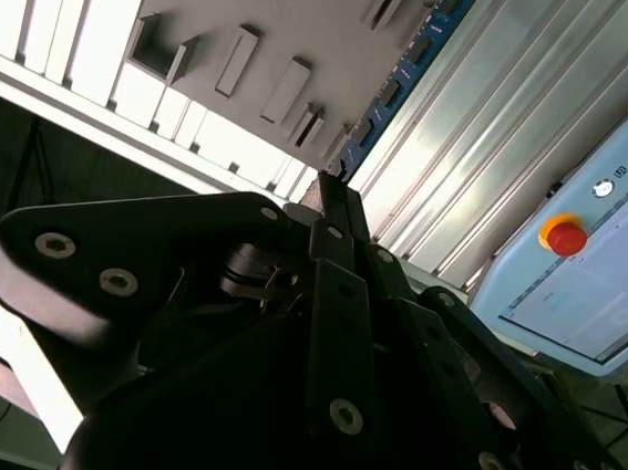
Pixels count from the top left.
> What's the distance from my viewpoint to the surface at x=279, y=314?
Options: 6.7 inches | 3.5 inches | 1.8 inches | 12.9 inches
3.5 inches
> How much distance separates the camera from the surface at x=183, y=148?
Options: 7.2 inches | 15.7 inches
15.7 inches
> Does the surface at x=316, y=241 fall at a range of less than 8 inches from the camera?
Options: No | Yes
Yes
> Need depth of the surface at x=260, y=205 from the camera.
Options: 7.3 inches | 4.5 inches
4.5 inches
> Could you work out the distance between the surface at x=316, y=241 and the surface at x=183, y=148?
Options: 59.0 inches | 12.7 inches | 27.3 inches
12.7 inches
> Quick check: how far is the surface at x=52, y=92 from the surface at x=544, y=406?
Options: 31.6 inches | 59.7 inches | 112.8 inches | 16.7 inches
16.7 inches
